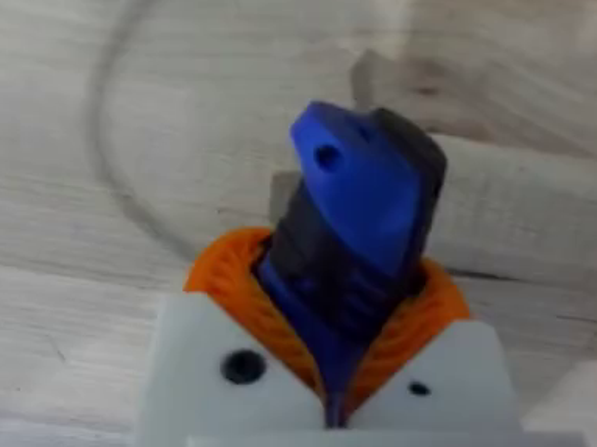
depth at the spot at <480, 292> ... 10 in.
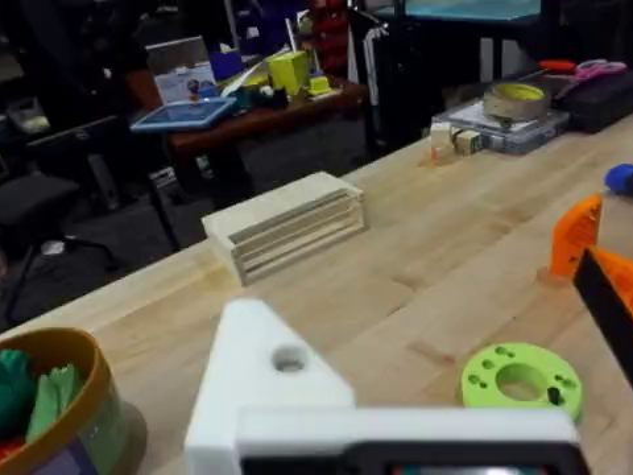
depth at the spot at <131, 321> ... 22 in.
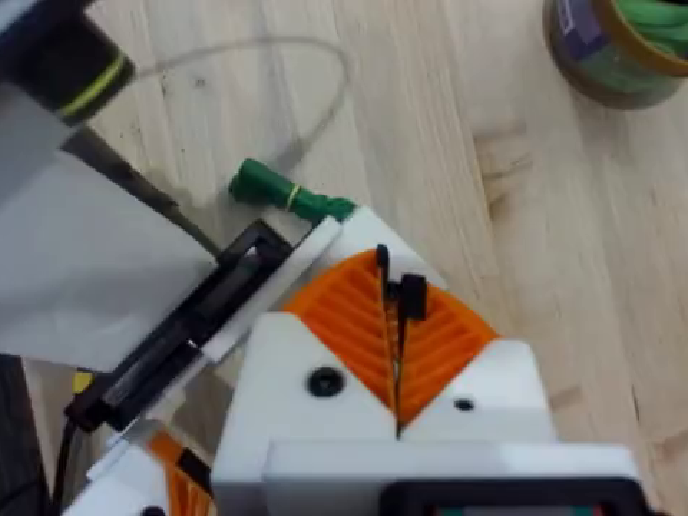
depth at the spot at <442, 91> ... 16 in.
